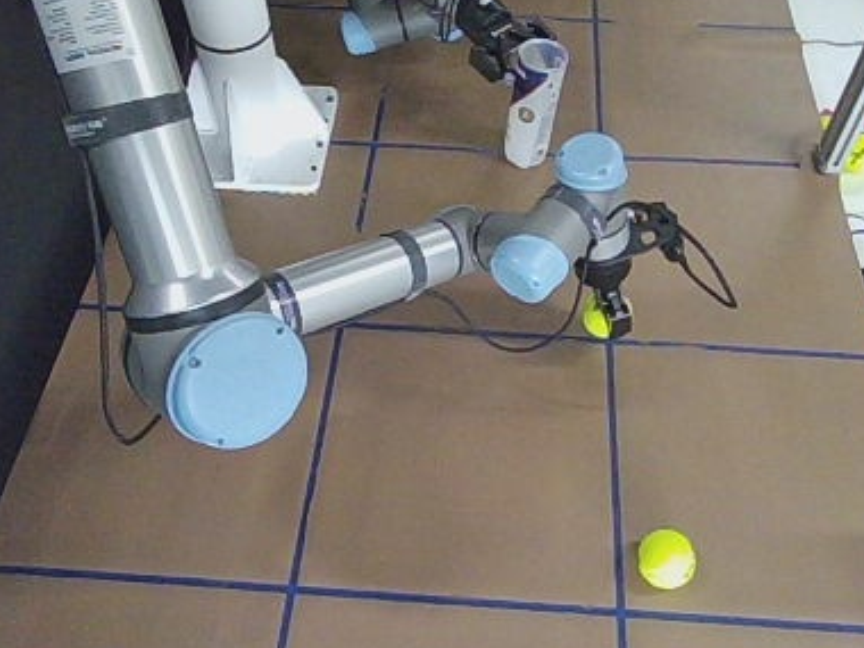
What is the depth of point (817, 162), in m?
1.436
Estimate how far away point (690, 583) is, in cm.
102.4
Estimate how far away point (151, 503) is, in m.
1.091
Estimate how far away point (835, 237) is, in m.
1.356
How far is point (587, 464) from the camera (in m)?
1.122
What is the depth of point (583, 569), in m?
1.038
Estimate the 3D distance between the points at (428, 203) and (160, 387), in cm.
79.3
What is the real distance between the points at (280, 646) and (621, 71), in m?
1.206
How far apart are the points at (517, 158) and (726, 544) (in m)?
0.717
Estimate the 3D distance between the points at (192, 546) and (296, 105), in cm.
75.0
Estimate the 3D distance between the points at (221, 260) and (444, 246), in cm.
34.9
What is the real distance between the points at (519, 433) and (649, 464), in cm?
17.8
